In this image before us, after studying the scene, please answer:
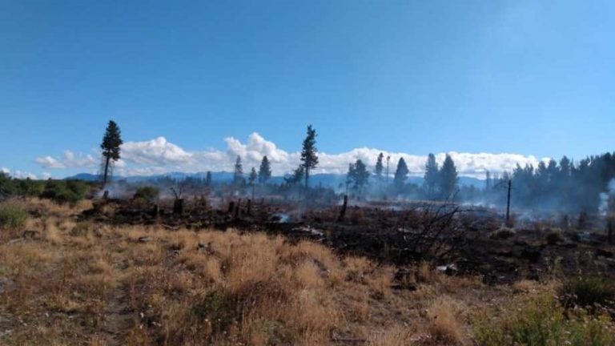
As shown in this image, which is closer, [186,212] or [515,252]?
[515,252]

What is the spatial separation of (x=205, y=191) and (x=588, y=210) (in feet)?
208

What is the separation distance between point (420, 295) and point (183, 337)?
5.22 m

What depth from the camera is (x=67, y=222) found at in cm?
1642

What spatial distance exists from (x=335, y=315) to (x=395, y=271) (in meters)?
5.01

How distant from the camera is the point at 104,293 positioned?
6789 millimetres

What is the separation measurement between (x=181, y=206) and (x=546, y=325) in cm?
2377

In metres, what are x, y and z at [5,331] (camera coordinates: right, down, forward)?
(-3.88, 2.04, 4.98)

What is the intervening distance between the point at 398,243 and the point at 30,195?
26383 mm

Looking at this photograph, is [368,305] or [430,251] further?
[430,251]

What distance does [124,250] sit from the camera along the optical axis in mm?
11430

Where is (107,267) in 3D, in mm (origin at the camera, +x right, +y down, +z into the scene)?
(-4361, 2071, 8453)

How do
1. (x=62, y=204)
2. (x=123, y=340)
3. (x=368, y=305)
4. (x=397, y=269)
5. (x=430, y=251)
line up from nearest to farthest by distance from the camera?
(x=123, y=340)
(x=368, y=305)
(x=397, y=269)
(x=430, y=251)
(x=62, y=204)

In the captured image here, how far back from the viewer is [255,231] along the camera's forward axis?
17672 millimetres

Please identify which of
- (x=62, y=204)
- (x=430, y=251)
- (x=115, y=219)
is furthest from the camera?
(x=62, y=204)

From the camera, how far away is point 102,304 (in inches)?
242

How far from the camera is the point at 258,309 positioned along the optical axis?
5934 millimetres

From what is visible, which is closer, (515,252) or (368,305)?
(368,305)

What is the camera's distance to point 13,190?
85.0 feet

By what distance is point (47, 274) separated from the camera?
8086 mm

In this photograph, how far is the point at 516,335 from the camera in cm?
452

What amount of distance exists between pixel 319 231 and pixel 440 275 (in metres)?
9.61

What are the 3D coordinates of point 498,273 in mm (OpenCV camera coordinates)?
(5933, 3122, 12031)
